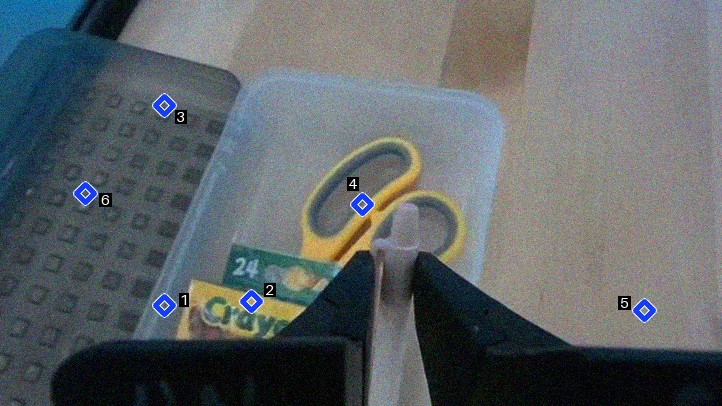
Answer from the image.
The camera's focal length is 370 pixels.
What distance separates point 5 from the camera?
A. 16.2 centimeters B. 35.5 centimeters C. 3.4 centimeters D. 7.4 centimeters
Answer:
A.
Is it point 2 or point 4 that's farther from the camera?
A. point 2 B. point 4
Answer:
B.
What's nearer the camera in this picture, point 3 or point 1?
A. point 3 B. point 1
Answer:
B.
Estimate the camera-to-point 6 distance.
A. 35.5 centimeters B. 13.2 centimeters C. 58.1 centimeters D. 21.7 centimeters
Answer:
D.
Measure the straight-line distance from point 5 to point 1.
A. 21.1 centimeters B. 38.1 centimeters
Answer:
A.
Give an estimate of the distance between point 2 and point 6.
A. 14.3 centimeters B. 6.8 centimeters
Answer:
A.
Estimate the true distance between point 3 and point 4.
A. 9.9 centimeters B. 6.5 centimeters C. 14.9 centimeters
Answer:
C.
